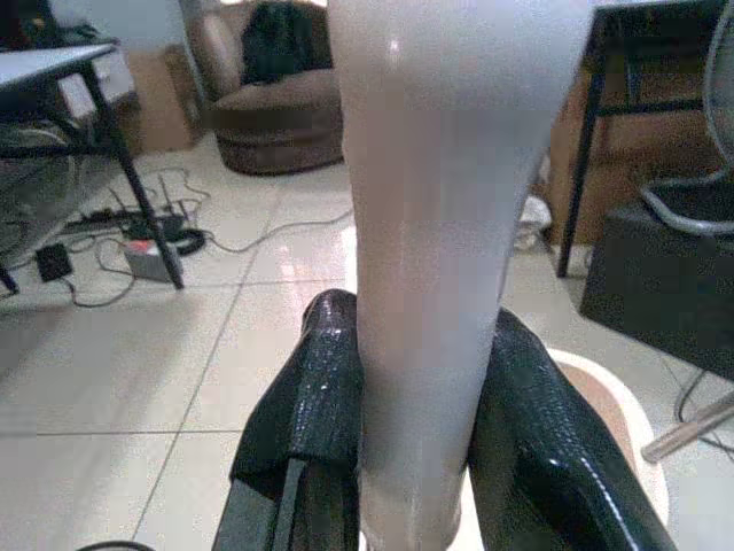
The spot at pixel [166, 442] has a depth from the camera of 93.4 centimeters.
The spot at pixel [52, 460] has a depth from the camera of 91.5 centimeters.
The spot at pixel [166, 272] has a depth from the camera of 136.3 centimeters.
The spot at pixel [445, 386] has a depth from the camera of 6.7 centimeters.
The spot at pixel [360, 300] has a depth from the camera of 6.8 centimeters.
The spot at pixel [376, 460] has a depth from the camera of 7.6 centimeters.
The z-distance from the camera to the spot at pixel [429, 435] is 7.1 centimeters.
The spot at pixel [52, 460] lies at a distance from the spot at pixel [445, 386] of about 111.5 centimeters.
